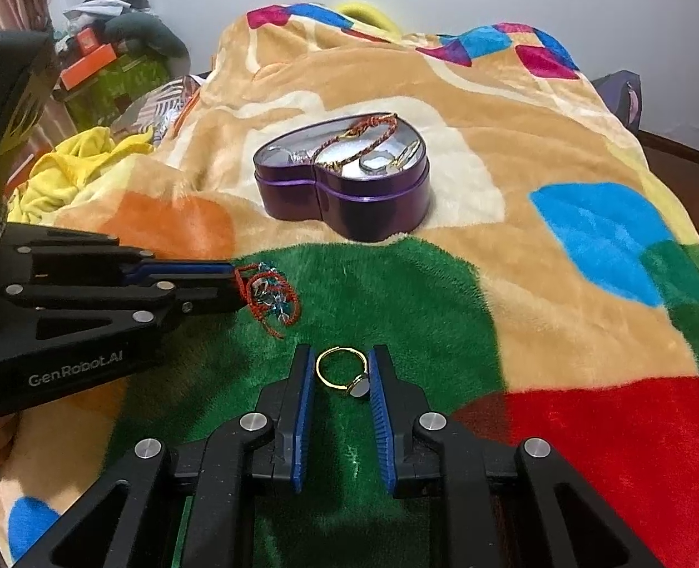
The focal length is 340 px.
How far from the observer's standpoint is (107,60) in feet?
3.251

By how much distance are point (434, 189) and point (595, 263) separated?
0.336 feet

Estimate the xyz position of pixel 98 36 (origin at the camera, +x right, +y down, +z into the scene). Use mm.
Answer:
(-1104, -1090, 903)

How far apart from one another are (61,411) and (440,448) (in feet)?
0.500

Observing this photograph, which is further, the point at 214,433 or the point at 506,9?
the point at 506,9

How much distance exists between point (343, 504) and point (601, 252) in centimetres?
16.4

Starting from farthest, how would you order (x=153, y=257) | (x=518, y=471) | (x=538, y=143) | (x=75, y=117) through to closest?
(x=75, y=117) → (x=538, y=143) → (x=153, y=257) → (x=518, y=471)

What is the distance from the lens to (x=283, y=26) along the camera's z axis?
1.641 ft

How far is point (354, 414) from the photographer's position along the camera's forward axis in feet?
0.374

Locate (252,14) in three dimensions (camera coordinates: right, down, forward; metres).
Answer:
(-0.192, -0.543, 0.517)

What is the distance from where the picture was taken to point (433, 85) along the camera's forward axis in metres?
0.264

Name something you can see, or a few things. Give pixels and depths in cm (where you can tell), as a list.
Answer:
- purple heart-shaped tin [375, 205]: 15.4 cm
- gold ring [342, 371]
- colourful fleece blanket [570, 294]: 12.7 cm

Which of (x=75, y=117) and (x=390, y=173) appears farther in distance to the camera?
(x=75, y=117)

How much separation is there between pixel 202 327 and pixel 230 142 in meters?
0.184

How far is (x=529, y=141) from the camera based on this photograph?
0.211 metres

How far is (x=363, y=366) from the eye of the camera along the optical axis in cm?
12.4

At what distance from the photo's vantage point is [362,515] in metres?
0.091

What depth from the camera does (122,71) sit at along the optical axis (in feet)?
3.625
